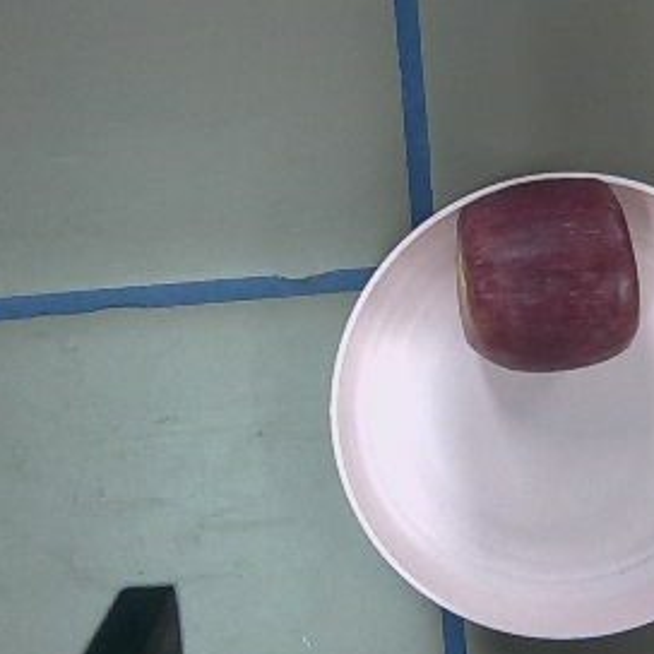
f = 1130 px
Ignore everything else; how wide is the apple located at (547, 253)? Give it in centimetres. 6.4
